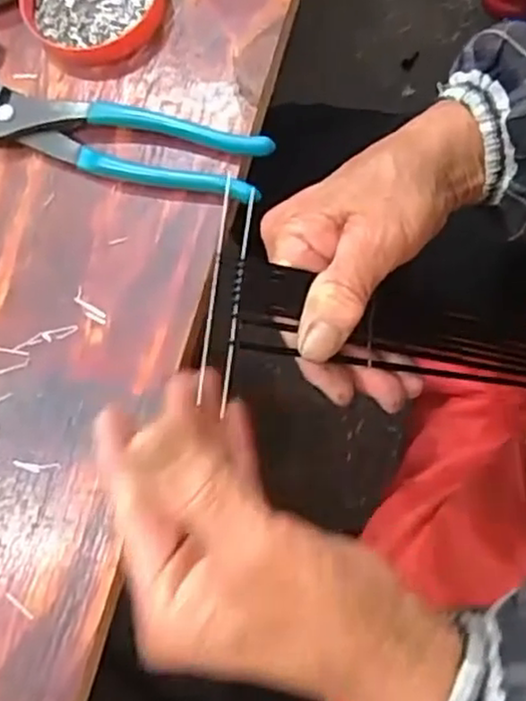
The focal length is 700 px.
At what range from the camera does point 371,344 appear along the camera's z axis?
32.3 centimetres

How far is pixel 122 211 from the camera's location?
15.07 inches

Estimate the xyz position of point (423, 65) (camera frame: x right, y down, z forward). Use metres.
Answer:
(0.297, -0.526, 1.197)

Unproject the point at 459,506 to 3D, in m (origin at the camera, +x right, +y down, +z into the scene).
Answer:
(0.150, 0.113, 0.526)

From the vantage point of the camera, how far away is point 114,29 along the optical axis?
398 mm

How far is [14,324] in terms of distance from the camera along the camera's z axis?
1.253 feet

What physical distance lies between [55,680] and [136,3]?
35.9 centimetres

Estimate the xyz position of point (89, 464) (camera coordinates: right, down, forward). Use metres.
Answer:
(-0.083, 0.053, 0.364)

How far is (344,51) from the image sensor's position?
1.20 meters

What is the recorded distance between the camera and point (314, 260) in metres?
0.30

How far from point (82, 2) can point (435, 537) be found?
16.93 inches

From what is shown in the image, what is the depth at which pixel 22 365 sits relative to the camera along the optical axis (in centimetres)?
37.8

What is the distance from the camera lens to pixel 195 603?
0.852ft

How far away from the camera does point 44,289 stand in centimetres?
38.1
